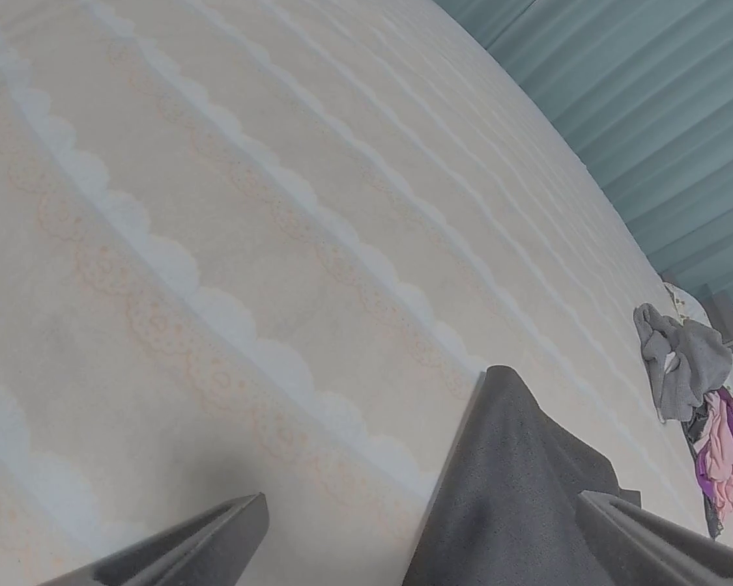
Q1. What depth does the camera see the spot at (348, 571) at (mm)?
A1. 94 millimetres.

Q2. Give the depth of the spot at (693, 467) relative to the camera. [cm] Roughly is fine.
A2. 37 centimetres.

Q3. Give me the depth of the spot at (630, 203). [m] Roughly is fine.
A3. 1.22 metres.

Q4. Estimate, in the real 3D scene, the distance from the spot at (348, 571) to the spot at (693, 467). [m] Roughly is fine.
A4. 0.68 metres.

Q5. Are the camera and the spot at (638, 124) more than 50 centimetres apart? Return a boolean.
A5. True

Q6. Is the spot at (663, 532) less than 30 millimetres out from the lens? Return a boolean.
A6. False

